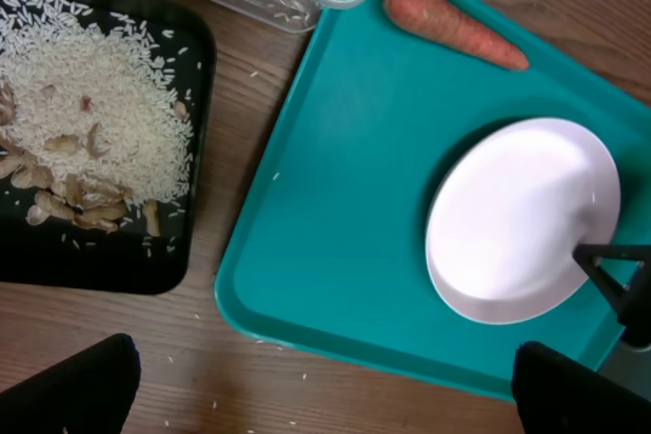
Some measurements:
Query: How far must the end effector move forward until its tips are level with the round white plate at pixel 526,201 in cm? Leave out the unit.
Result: 24.7
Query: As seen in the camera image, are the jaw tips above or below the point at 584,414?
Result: above
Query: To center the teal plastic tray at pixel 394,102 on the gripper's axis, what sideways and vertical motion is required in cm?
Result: right: 5.1 and up: 1.9
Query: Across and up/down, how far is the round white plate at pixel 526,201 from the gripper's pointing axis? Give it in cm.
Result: right: 17.7 and down: 6.8
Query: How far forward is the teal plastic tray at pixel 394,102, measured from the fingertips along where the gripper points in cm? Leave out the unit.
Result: 23.5
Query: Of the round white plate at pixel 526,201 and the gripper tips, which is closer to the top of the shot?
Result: the round white plate at pixel 526,201
